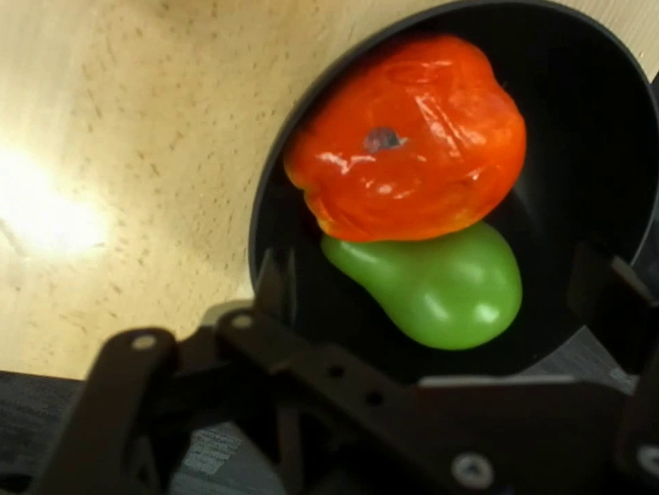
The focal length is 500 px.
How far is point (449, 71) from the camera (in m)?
0.17
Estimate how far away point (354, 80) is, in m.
0.17
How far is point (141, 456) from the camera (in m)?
0.08
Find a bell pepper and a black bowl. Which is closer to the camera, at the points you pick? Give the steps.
Bell pepper: at (405, 153), depth ≈ 16.5 cm
Black bowl: at (582, 198), depth ≈ 23.6 cm
Depths: 16.5 < 23.6
Closer: bell pepper
